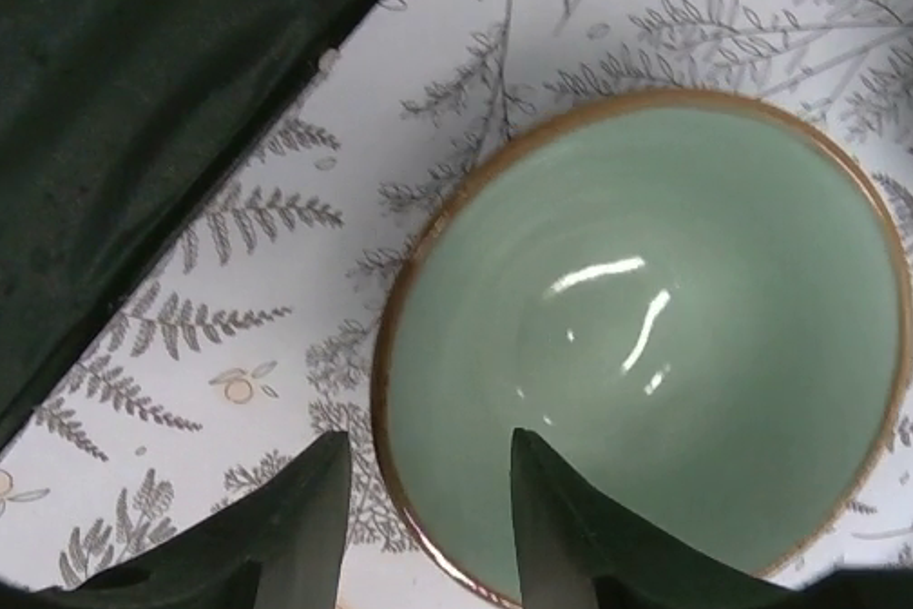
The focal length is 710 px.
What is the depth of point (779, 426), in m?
0.179
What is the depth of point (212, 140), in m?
0.182
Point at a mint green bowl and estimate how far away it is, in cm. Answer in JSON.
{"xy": [662, 287], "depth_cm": 18.5}
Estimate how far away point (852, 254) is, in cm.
15.6
